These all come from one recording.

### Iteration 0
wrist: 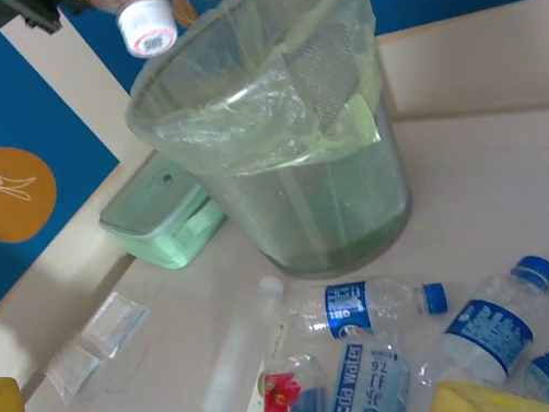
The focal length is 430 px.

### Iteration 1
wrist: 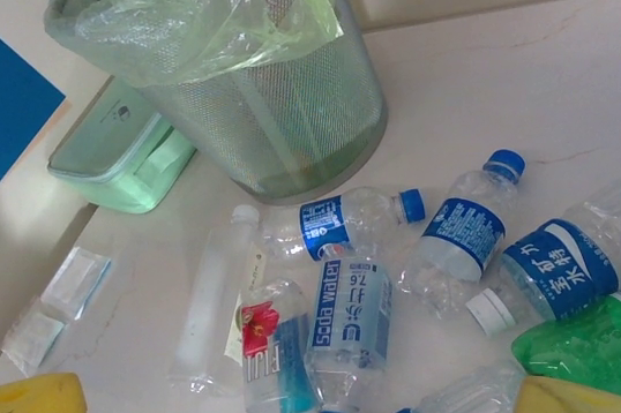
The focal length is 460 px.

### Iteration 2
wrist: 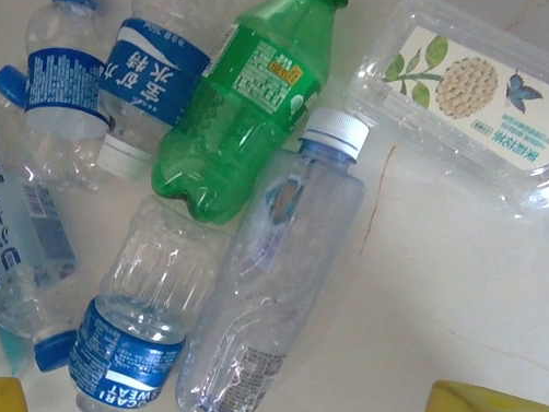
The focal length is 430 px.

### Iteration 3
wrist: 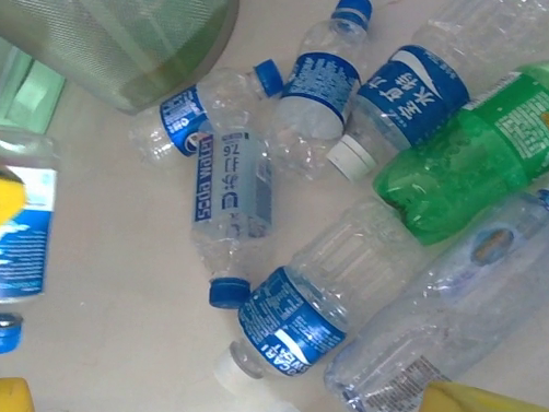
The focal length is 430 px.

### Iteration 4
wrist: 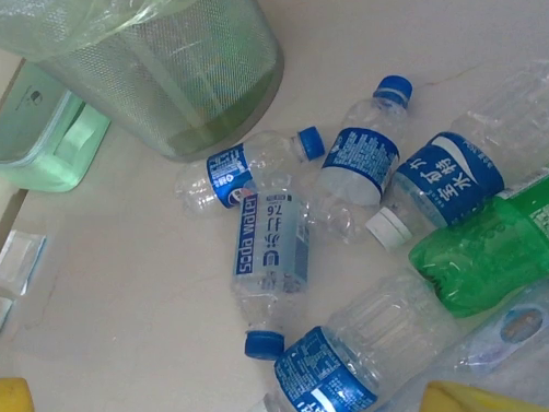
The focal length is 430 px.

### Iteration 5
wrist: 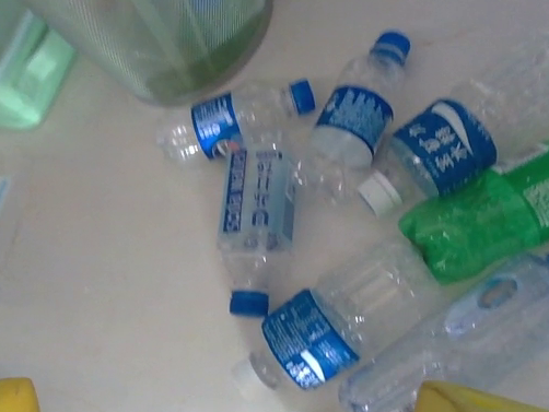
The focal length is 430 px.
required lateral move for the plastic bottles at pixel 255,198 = Right.
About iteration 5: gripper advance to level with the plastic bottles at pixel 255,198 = 10.4 inches.
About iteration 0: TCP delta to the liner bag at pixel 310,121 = Right: 2.8 inches; up: 0.1 inches; forward: 12.0 inches.
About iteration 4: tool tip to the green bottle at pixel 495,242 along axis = 6.7 inches.
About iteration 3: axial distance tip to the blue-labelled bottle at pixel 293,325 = 5.8 inches.
